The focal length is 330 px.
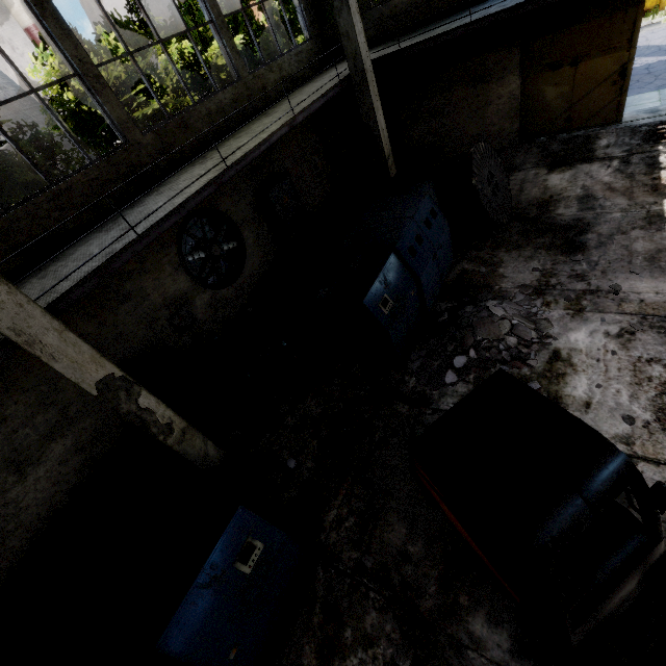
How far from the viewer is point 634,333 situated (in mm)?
5566

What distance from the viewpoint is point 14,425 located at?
625cm

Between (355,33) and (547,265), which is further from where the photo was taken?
(355,33)

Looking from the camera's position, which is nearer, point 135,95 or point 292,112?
point 292,112

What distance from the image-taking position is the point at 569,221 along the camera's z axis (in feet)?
26.3

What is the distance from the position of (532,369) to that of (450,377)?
1.36 metres

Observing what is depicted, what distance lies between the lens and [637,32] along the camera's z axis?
8.80 m

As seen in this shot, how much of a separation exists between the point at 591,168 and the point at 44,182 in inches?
908

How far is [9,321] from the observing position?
383cm

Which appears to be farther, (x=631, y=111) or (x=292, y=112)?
(x=631, y=111)

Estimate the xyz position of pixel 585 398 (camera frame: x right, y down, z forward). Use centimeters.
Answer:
(390, 100, 514)

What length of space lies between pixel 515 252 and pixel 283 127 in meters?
6.18

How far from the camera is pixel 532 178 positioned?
9.84 metres

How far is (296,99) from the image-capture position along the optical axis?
9461mm

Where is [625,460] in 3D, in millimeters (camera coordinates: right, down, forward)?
(2292, 997, 2605)

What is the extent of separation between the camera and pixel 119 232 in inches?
232

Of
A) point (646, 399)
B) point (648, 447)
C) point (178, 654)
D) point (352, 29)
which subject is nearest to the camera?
point (178, 654)

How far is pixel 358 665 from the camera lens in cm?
399

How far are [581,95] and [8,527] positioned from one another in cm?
1802

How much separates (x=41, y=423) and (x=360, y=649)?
6931 mm

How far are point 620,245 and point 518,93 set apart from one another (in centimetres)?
681

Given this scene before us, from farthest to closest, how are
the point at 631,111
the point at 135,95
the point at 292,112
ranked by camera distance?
the point at 135,95 > the point at 631,111 > the point at 292,112

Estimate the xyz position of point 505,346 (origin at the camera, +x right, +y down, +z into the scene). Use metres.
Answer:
(3.14, 0.24, 6.07)
